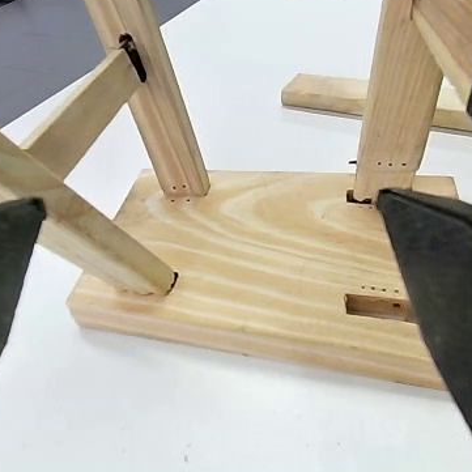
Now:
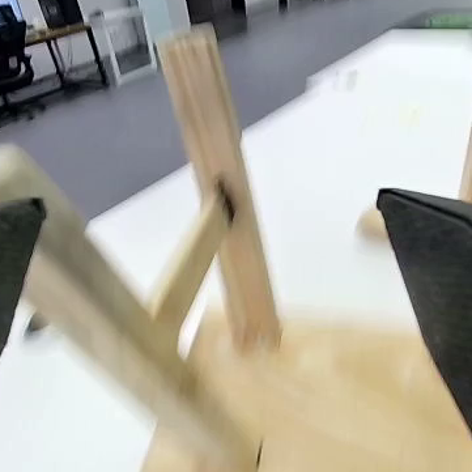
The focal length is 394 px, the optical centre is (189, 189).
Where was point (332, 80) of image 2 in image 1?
out of view
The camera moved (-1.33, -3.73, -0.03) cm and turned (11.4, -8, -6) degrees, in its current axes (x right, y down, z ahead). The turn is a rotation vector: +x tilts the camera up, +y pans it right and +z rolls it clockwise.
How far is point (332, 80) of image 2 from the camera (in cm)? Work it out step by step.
Same point in image 1: out of view, so can't triangulate
Depth ≈ 85.6 cm
